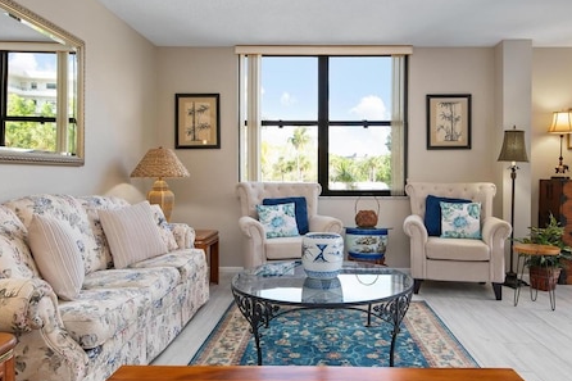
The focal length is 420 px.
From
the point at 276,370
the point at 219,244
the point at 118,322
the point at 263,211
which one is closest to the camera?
the point at 276,370

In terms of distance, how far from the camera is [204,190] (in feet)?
15.9

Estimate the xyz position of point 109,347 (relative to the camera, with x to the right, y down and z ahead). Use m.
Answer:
(-0.79, 0.71, 2.03)

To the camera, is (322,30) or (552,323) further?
(322,30)

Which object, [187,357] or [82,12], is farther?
[82,12]

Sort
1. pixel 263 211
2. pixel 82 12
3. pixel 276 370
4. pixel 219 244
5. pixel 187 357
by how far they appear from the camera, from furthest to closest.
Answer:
pixel 219 244 → pixel 263 211 → pixel 82 12 → pixel 187 357 → pixel 276 370

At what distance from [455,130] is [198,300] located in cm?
320

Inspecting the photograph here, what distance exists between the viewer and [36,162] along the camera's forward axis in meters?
2.96

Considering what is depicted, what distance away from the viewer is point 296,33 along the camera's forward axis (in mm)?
4272

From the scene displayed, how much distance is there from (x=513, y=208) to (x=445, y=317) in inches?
64.0

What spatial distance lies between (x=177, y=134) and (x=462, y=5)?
321 cm

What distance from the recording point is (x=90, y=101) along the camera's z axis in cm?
360

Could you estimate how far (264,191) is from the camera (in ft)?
14.6

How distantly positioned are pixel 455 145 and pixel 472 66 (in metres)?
0.91

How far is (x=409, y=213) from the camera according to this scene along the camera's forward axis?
4.58 m

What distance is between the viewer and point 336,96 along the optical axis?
4770mm

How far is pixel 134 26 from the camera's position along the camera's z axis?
4.25 meters

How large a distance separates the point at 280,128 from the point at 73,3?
2.27m

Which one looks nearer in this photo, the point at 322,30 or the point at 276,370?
the point at 276,370

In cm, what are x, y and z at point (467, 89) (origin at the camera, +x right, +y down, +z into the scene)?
(203, -114, 451)

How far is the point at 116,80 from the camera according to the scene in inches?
158

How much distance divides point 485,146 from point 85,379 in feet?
13.9

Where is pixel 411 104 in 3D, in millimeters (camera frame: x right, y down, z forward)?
(1402, -962, 4570)
